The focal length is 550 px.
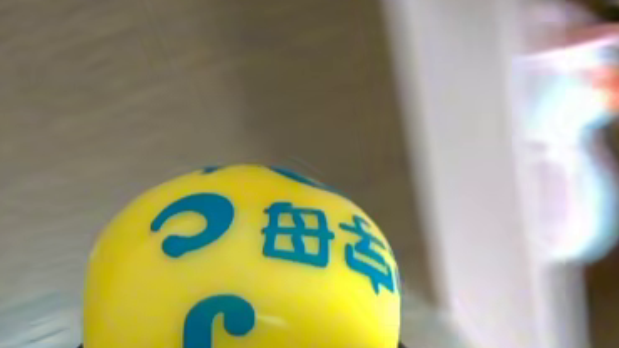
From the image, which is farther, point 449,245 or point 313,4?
point 449,245

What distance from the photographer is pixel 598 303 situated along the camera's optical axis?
26.0 centimetres

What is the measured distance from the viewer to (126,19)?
0.224 m

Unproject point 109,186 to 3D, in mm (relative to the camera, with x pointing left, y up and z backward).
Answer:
(92, -6, -242)

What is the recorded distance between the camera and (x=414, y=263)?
0.274 metres

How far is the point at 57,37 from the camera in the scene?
0.222 meters

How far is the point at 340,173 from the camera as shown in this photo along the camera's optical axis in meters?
0.257

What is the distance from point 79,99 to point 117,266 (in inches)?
7.12

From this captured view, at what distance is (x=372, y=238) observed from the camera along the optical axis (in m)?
0.080

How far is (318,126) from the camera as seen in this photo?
0.249 m

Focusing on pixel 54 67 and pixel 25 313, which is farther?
pixel 25 313

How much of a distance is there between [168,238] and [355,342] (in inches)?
1.08

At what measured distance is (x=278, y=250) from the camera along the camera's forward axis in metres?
0.069

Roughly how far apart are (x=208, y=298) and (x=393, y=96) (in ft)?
0.649

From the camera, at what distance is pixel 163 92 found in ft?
0.770

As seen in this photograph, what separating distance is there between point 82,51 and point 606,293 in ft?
0.852

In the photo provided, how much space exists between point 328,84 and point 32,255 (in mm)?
160

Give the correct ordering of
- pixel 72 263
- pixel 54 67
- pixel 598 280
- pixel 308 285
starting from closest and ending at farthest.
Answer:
pixel 308 285 < pixel 54 67 < pixel 72 263 < pixel 598 280

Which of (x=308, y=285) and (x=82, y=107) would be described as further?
(x=82, y=107)

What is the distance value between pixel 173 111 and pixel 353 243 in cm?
17.9

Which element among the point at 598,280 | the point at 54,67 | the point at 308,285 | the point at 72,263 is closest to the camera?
the point at 308,285

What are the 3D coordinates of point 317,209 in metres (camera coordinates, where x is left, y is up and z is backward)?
(-0.001, -0.005, -0.076)

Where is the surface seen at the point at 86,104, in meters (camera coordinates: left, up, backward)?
(0.099, 0.031, -0.231)
